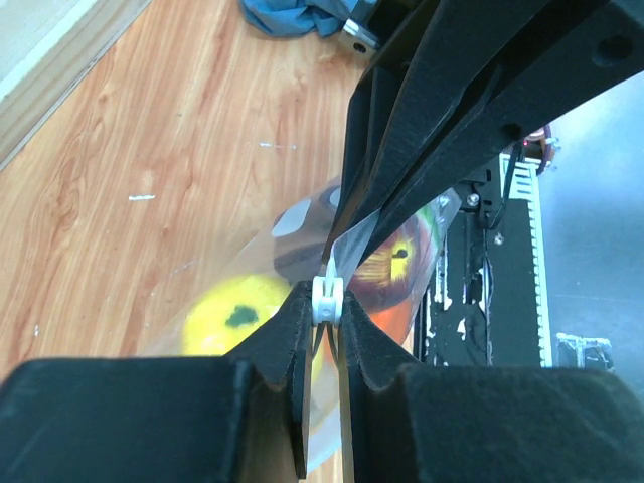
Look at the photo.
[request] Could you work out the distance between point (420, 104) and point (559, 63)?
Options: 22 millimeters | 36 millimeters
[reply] 36 millimeters
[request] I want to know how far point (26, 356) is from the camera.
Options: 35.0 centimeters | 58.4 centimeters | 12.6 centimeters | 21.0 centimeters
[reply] 35.0 centimeters
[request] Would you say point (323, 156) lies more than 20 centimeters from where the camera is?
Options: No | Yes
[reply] Yes
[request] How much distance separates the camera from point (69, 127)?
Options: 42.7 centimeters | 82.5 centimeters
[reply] 42.7 centimeters
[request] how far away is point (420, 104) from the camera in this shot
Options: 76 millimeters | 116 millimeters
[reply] 116 millimeters
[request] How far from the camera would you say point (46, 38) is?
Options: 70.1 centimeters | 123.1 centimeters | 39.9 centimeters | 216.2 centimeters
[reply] 39.9 centimeters
